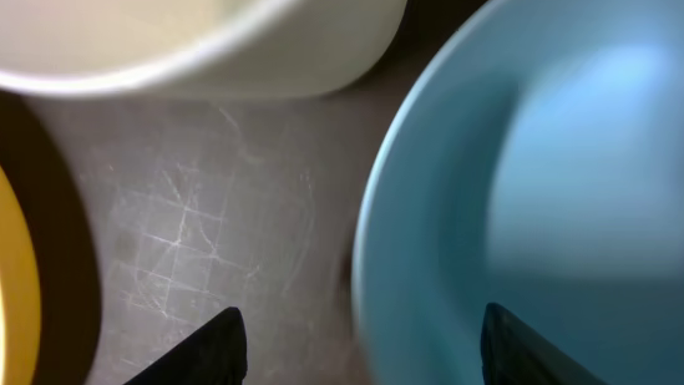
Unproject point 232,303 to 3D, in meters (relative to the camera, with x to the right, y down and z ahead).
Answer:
(-0.036, 0.036, 0.134)

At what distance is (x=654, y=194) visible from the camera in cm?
9.5

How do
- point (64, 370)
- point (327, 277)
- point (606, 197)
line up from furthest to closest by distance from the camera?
point (64, 370)
point (327, 277)
point (606, 197)

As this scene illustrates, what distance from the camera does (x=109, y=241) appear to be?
14.0 centimetres

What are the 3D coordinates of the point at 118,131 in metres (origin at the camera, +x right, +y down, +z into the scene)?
(-0.074, -0.020, 0.135)

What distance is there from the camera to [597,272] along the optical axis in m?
0.100

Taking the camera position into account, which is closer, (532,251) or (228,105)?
(532,251)

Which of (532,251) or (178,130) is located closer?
(532,251)

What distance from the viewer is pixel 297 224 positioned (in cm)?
12.7

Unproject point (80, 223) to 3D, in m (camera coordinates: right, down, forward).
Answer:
(-0.090, 0.011, 0.141)

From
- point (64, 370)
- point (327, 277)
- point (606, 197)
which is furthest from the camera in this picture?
point (64, 370)

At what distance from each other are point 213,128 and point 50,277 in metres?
0.082

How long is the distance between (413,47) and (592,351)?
0.310ft

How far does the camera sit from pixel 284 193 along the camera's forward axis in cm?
12.7

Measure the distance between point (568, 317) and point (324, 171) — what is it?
3.06 inches

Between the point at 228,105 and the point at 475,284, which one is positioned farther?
the point at 228,105

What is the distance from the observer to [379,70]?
117 mm

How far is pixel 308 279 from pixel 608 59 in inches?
3.91

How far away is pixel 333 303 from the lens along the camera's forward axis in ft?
0.417

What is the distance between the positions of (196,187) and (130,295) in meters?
0.046

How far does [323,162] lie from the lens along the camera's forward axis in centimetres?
12.4

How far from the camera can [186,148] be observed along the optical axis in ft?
0.431

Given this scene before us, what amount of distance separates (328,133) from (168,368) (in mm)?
77
